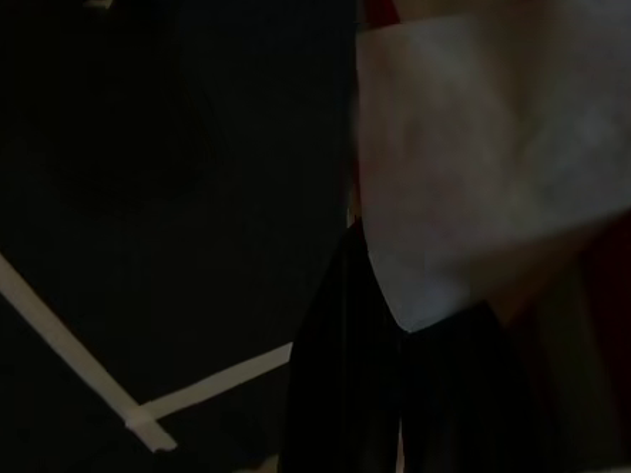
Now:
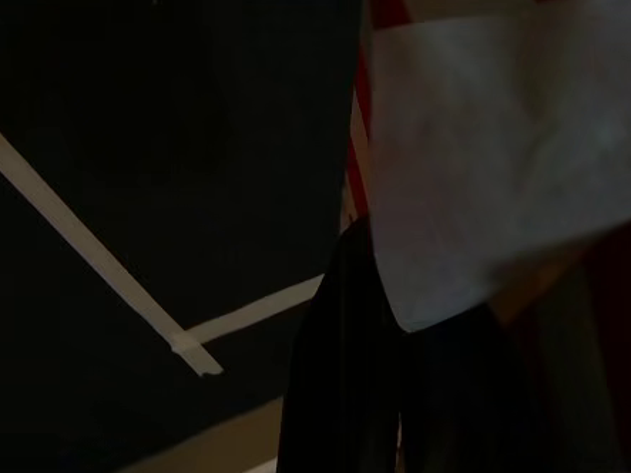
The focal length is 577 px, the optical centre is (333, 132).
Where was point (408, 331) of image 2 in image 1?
on the gripper
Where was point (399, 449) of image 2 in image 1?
on the gripper
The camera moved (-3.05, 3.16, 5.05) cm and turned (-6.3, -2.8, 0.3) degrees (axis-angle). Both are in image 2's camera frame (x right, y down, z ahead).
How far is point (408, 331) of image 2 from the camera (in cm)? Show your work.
Match in image 1: it moves with the camera, so can't triangulate
Depth by eye ≈ 7.1 cm
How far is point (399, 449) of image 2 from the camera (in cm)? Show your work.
Match in image 1: it moves with the camera, so can't triangulate
Depth by eye ≈ 6.9 cm
